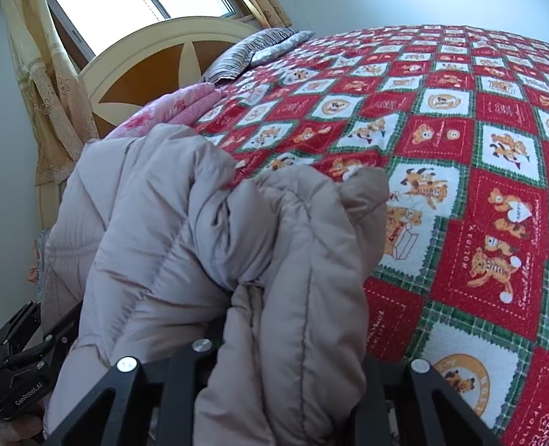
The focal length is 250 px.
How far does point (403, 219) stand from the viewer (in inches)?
7.66

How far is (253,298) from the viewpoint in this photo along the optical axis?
0.087 metres

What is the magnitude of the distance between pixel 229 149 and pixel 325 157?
8.67 inches

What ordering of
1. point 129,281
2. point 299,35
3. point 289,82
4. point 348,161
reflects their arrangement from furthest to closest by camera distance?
point 299,35 → point 289,82 → point 348,161 → point 129,281

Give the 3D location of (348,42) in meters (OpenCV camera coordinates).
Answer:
(0.298, -0.729, 0.775)

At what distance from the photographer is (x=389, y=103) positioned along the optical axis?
331 mm

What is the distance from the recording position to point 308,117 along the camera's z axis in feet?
1.332

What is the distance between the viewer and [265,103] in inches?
20.92

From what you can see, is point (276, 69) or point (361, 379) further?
point (276, 69)

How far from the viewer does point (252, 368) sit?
0.210ft

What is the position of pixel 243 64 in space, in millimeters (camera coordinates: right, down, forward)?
(-142, -761, 1015)

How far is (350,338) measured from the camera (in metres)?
0.066

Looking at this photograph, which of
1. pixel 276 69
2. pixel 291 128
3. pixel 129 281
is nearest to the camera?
pixel 129 281

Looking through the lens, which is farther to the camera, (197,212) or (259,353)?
(197,212)

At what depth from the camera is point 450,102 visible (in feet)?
0.856

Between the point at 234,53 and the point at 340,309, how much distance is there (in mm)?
1303

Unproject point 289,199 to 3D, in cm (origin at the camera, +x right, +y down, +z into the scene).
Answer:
(0.6, -1.0, 10.3)

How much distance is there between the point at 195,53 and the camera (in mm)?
1138

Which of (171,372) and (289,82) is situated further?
(289,82)

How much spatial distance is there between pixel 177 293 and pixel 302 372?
0.056 m

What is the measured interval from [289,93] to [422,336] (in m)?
0.537

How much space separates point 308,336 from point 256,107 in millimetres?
566

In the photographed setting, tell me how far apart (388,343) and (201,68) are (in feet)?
4.988
